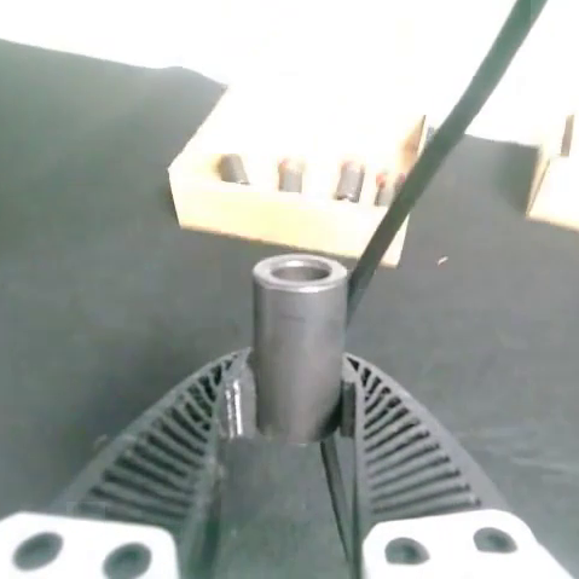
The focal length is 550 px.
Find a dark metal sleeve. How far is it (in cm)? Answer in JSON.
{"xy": [300, 289], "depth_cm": 11.1}
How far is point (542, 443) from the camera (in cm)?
27.7
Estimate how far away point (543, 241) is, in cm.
39.7
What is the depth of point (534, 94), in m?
0.429
